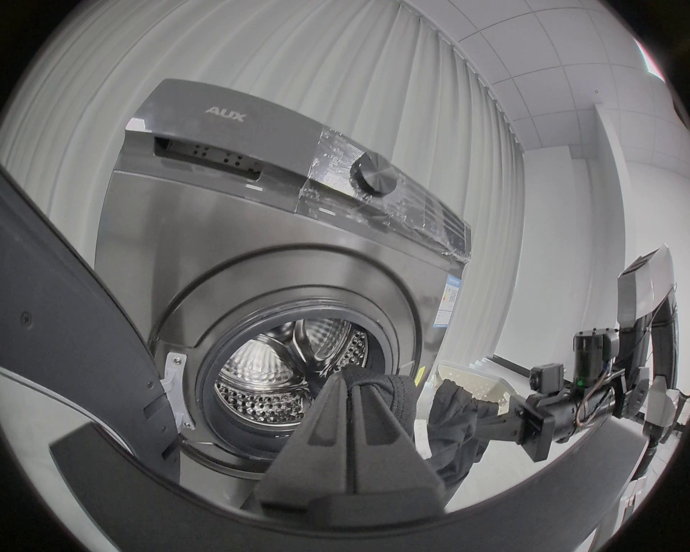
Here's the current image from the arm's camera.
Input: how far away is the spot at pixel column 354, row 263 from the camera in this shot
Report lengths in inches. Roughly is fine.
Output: 10 in or so.
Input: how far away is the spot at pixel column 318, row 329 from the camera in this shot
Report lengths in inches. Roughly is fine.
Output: 23 in or so.
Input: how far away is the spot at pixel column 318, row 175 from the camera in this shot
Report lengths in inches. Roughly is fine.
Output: 7 in or so.
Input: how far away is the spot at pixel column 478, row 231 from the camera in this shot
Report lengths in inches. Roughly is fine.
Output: 44 in or so.
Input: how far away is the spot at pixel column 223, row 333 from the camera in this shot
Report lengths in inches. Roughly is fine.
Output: 7 in or so.
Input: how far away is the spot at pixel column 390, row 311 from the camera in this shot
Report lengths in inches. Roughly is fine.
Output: 12 in or so.
